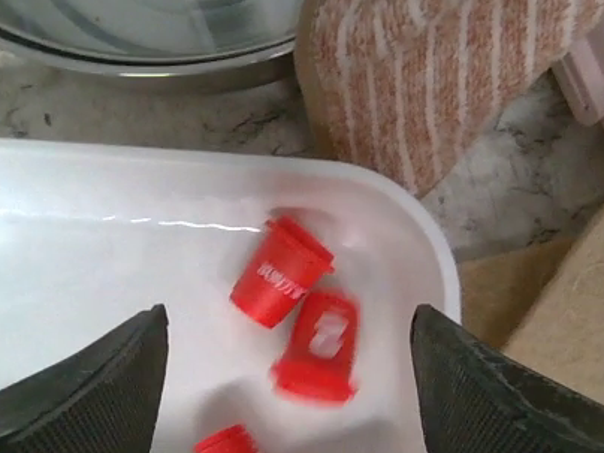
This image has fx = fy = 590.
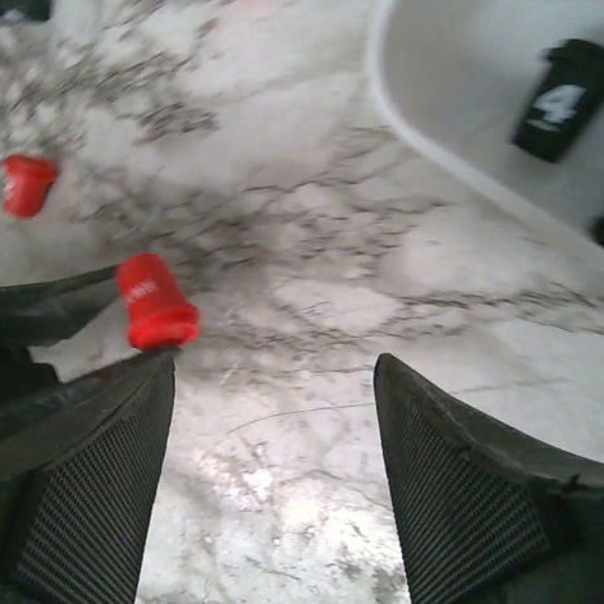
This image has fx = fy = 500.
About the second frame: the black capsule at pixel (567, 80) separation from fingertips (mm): 171
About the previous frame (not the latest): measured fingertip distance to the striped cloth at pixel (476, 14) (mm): 147
